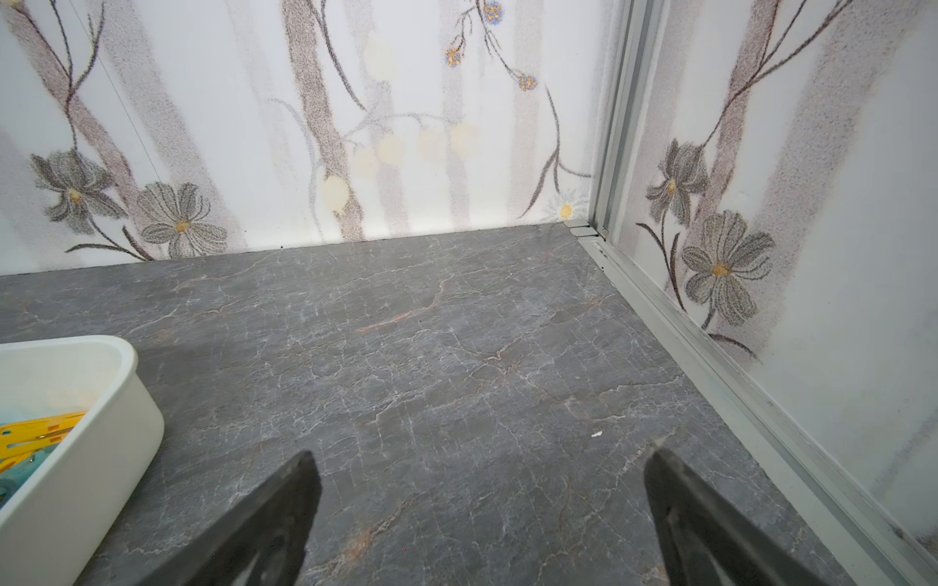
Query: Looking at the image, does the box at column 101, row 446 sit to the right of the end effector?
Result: No.
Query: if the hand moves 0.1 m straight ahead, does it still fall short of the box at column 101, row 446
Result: No.
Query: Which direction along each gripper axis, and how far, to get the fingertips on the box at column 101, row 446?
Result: 0.196 m to the left; 0.060 m down; 0.055 m forward.
